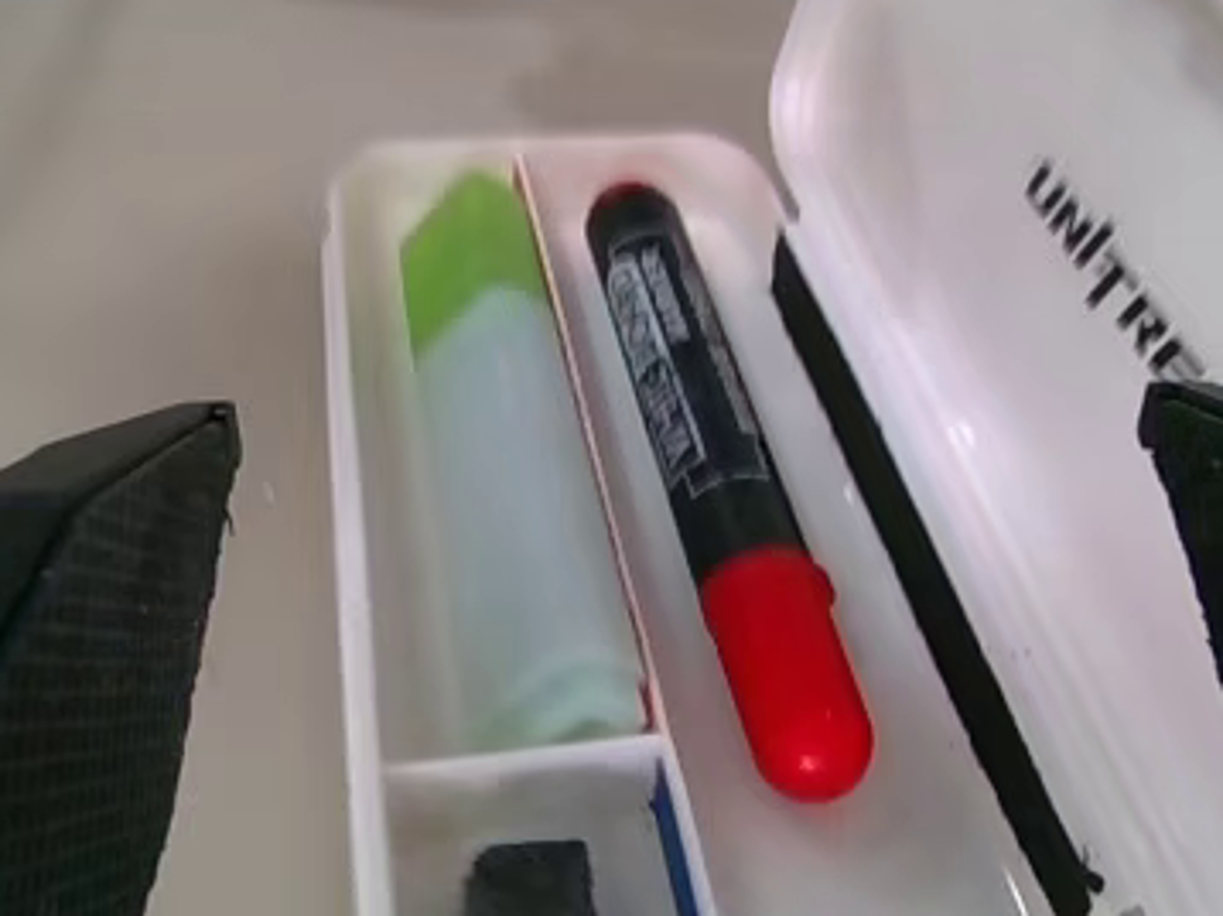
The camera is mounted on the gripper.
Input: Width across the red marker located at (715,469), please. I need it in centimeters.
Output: Around 1.8 cm
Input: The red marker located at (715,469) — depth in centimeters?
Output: Around 20.9 cm
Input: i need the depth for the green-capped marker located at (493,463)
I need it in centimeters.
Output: Around 20.9 cm
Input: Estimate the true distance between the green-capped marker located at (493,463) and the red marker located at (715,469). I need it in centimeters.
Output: Around 3.4 cm
